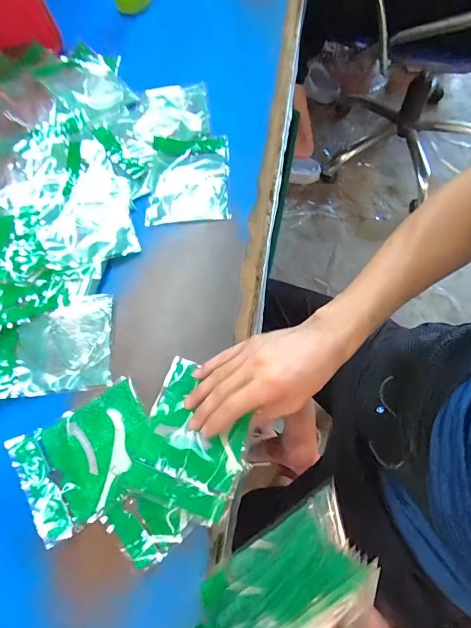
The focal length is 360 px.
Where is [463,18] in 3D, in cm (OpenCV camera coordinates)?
(45.6, -59.2, 72.9)

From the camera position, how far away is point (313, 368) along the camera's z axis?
34.0cm

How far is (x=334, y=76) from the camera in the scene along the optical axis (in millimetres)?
1508

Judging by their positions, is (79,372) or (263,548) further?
(79,372)

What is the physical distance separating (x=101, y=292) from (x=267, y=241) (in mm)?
219

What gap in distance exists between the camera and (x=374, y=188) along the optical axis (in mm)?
1340

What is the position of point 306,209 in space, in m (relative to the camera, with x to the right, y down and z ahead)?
(0.265, -0.393, 1.367)

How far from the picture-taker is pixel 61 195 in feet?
1.59

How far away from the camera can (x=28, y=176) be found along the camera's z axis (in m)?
0.49

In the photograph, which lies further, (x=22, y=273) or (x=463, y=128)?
(x=463, y=128)

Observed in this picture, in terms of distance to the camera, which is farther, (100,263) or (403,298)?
(100,263)

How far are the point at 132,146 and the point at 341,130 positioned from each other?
124.1 centimetres

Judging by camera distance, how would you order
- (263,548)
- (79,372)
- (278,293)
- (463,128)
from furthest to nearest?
(463,128)
(278,293)
(79,372)
(263,548)

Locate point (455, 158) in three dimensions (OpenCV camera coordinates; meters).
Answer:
(0.815, -0.577, 1.348)

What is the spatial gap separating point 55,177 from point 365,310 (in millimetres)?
437

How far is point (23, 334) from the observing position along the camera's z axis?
418 mm

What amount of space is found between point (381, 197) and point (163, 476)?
1.26 metres

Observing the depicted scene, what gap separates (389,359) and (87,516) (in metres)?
0.41

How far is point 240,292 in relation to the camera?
43.6cm

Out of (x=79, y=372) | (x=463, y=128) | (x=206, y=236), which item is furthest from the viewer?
(x=463, y=128)

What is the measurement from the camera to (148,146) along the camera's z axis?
519 millimetres

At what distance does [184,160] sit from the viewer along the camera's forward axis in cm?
50.9

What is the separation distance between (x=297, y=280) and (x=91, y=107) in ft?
2.66
